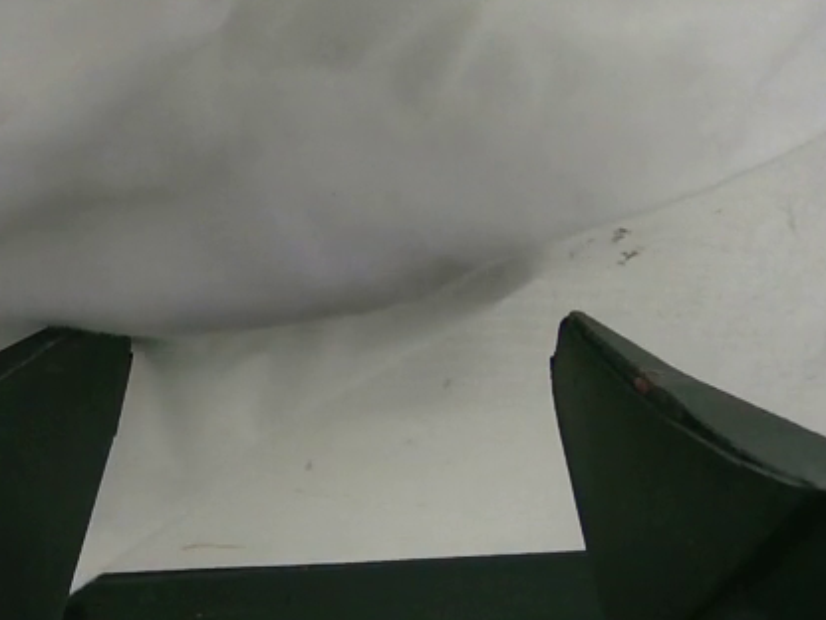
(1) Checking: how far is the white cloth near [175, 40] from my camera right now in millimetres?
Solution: approximately 121 millimetres
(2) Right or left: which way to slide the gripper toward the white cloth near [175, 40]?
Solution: left
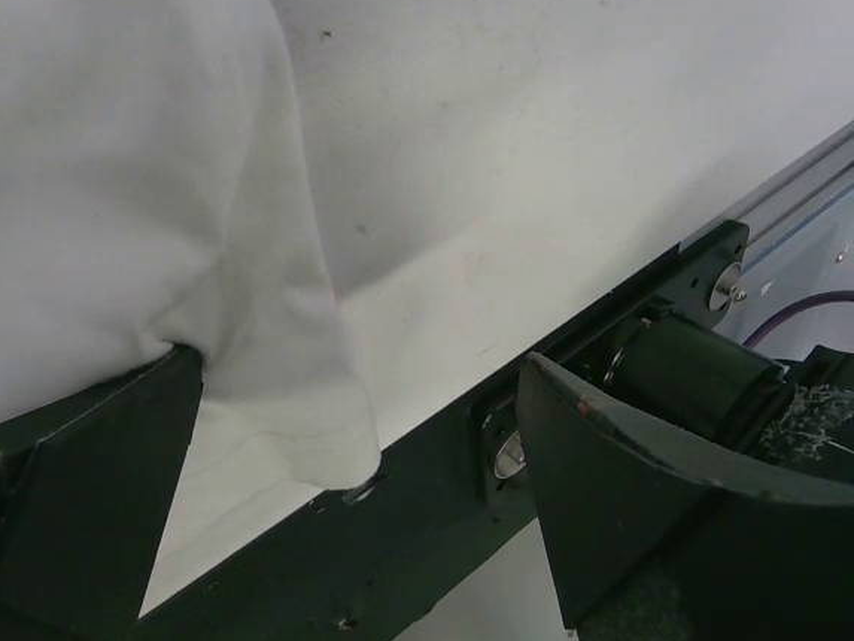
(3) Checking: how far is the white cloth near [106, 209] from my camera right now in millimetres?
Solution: approximately 114 millimetres
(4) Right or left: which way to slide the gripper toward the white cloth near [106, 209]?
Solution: left
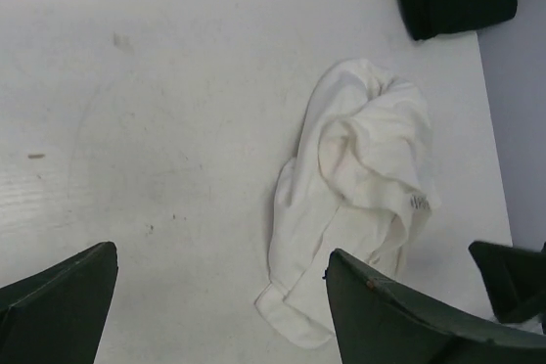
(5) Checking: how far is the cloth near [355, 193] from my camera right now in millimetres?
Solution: approximately 417 millimetres
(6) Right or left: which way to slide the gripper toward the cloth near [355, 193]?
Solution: right
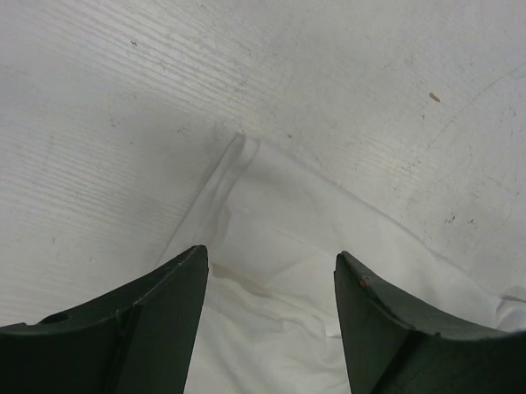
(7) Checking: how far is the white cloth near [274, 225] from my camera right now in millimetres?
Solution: approximately 262 millimetres
